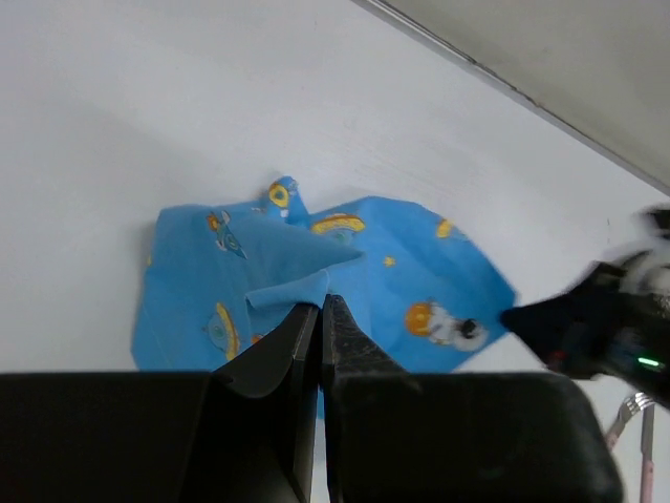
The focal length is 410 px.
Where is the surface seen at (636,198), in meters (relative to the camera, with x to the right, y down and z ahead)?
(0.522, -0.091, 0.700)

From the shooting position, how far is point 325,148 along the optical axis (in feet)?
1.555

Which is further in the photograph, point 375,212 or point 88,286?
point 375,212

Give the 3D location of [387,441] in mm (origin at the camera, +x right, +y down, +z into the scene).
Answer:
(4, 14, 30)

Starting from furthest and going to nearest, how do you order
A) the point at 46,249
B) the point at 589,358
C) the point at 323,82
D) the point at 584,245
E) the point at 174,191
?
the point at 584,245 > the point at 323,82 > the point at 174,191 > the point at 46,249 > the point at 589,358

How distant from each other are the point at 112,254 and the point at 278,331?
0.319m

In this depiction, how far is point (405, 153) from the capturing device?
51.8 cm

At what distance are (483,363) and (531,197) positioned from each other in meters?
0.257

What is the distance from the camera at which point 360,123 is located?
50.1 centimetres

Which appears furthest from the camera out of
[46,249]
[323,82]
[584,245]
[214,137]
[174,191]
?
[584,245]

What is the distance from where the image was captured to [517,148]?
0.605m

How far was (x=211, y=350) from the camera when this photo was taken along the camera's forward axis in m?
0.335

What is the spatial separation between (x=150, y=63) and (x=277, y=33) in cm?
15.3

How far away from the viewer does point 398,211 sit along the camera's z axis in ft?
1.432

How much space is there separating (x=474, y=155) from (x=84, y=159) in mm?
465

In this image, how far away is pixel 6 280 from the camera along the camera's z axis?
331 mm

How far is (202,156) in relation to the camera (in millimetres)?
416

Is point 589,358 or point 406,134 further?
point 406,134

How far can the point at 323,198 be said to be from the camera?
45.8cm

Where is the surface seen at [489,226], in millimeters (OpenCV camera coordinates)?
(206, -34, 546)

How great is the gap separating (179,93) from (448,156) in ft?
1.101

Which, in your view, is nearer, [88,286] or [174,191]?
[88,286]

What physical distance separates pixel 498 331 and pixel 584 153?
423 mm
